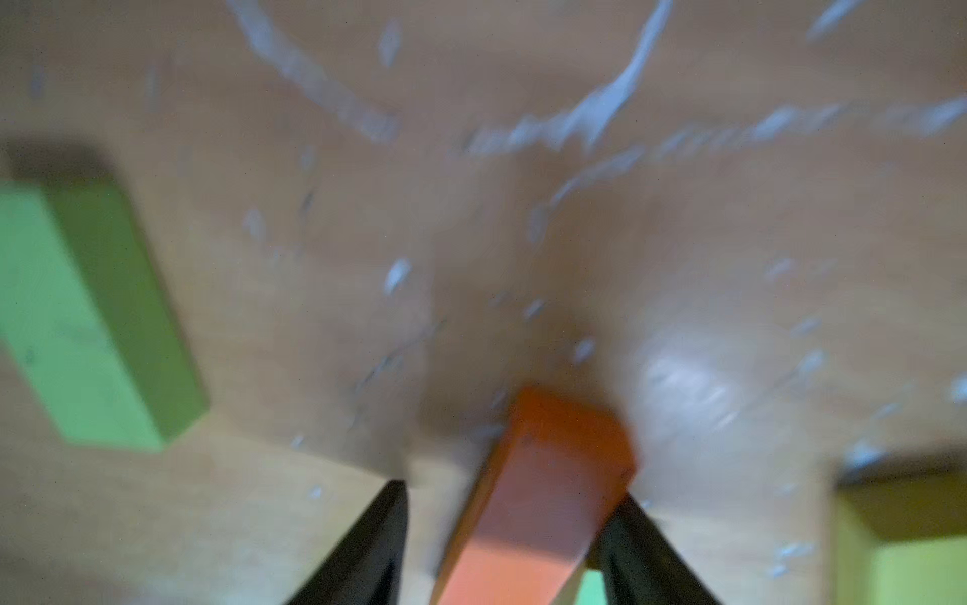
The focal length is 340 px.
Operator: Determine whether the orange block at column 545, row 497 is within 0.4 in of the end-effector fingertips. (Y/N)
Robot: N.
